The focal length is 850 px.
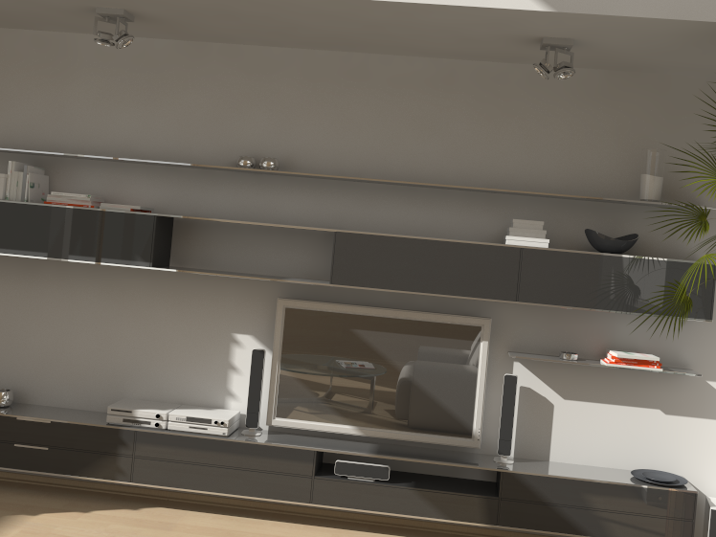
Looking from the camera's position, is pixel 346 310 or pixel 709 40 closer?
pixel 709 40

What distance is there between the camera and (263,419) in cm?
501

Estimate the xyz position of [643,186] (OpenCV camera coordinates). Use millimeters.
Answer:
(1567, -451, 4607)

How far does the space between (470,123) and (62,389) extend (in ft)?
9.44

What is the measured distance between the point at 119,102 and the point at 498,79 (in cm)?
224

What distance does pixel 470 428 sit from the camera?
479 centimetres

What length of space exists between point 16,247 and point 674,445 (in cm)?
386

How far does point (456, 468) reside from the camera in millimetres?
4896

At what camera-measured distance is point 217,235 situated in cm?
501

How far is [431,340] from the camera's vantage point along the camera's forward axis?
480 centimetres

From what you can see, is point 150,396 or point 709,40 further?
point 150,396

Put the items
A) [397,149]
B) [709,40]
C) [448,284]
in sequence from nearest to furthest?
[709,40]
[448,284]
[397,149]

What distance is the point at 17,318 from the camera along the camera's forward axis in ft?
16.9

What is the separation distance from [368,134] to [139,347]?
1.85m

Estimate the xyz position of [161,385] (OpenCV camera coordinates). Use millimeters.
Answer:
(-1160, 687, 5074)

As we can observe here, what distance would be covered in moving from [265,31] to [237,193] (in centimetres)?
97

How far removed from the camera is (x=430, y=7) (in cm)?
381

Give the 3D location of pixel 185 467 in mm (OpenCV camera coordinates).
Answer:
(-953, 1097, 4760)

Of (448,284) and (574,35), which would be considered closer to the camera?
(574,35)

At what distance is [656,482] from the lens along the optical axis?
4.48m

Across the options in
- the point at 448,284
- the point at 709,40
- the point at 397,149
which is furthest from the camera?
the point at 397,149

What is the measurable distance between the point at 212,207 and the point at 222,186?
14cm

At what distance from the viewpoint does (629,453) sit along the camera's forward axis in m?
4.79
